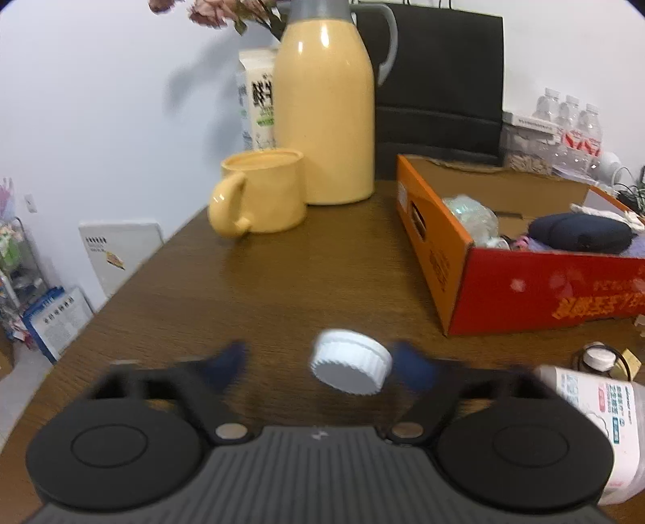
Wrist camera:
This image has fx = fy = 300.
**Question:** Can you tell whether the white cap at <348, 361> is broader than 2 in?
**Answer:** No

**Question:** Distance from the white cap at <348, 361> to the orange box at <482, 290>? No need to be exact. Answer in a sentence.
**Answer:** The vector from the orange box at <482, 290> to the white cap at <348, 361> has a length of 4 in.

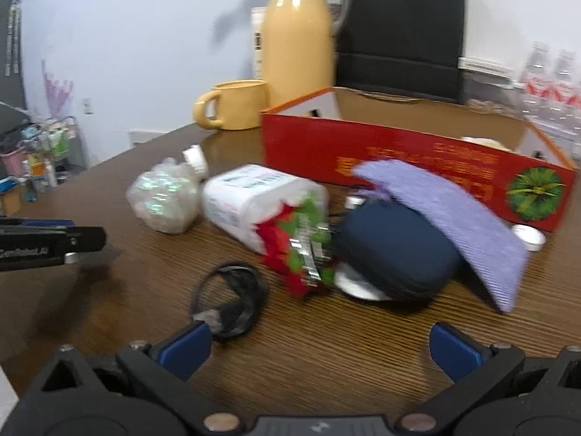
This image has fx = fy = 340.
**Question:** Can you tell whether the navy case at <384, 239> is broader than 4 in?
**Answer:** No

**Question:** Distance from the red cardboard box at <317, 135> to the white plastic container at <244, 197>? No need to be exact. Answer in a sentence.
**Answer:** The vector from the white plastic container at <244, 197> to the red cardboard box at <317, 135> has a length of 5 in.

